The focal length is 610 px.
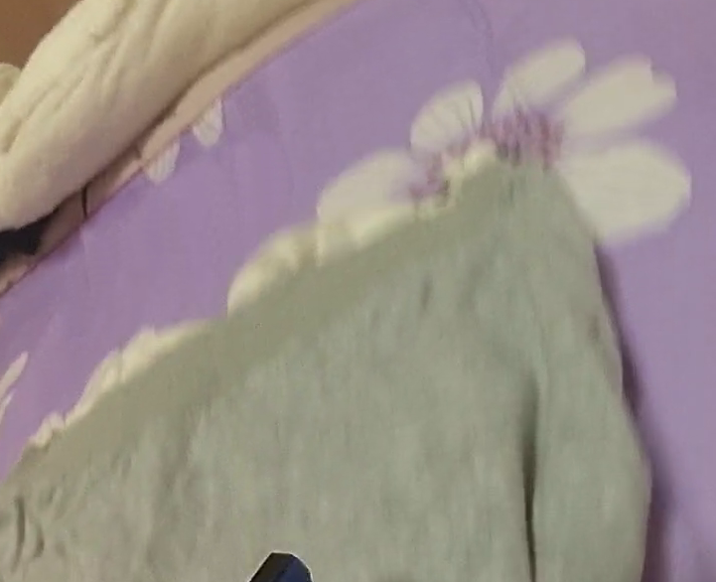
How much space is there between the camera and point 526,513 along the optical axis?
0.16 m

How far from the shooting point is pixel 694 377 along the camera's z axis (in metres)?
0.18

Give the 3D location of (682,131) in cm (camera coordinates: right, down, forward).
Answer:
(15.5, -8.6, 27.0)

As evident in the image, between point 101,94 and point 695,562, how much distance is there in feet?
2.13

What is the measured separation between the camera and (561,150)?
31.1 centimetres

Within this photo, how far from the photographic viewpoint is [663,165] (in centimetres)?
25.9

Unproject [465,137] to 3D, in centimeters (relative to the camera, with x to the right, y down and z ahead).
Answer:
(6.3, -9.7, 37.5)

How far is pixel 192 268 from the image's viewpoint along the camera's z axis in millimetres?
464

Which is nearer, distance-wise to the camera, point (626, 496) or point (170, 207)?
point (626, 496)

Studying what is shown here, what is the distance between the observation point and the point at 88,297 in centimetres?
57.7

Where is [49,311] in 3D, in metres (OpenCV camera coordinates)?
(-0.359, 0.007, 0.645)

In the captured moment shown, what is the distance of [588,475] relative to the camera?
0.507 ft

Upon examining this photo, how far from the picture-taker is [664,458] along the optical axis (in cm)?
16.4

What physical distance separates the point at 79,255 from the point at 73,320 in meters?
0.14

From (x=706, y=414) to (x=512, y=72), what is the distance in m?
0.31

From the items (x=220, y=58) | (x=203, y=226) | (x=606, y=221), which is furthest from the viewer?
(x=220, y=58)

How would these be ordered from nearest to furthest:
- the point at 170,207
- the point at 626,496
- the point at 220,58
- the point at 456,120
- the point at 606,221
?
the point at 626,496
the point at 606,221
the point at 456,120
the point at 170,207
the point at 220,58

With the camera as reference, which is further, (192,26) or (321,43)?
(192,26)

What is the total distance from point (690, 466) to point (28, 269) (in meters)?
0.82

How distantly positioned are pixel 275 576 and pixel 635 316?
162mm

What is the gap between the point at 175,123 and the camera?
0.63 metres

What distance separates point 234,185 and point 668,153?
362 mm

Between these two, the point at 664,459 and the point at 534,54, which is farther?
the point at 534,54
